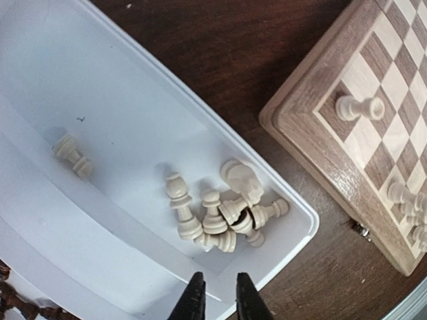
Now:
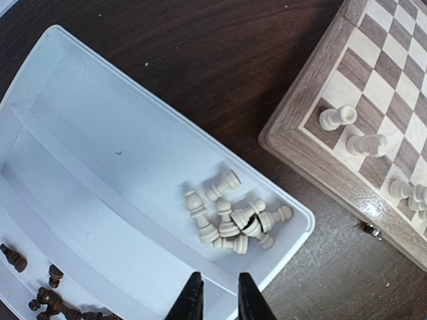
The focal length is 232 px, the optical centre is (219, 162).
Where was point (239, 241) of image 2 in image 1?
[226, 239]
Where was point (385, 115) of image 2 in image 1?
[397, 112]
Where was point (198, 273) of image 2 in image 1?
on the gripper
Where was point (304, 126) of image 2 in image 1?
[319, 111]
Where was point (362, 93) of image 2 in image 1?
[380, 84]
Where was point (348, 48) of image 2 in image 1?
[373, 32]
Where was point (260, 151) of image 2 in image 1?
[259, 131]
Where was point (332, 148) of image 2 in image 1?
[343, 140]
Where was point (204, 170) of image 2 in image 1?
[189, 148]
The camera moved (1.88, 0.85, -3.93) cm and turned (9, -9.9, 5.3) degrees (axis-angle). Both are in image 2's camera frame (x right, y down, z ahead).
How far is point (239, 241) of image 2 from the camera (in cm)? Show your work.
Match in image 1: (226, 239)
Lens distortion: too large to triangulate
Estimated depth ≈ 17.2 cm
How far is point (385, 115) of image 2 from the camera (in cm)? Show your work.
Match in image 1: (397, 112)
Lens distortion: too large to triangulate
Estimated depth ≈ 16.7 cm
